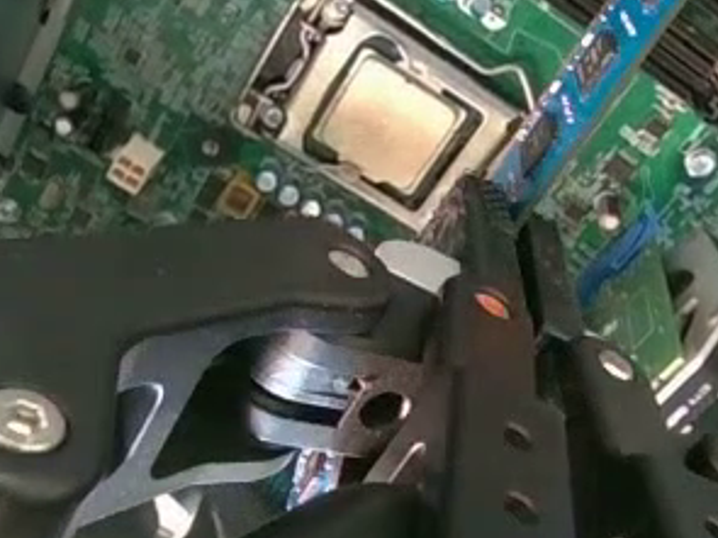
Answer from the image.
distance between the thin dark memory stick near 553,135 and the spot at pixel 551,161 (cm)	0.5
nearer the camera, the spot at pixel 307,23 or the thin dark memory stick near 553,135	thin dark memory stick near 553,135
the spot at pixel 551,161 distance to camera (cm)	16.6
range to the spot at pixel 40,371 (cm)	8.2
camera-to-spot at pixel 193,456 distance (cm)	11.0
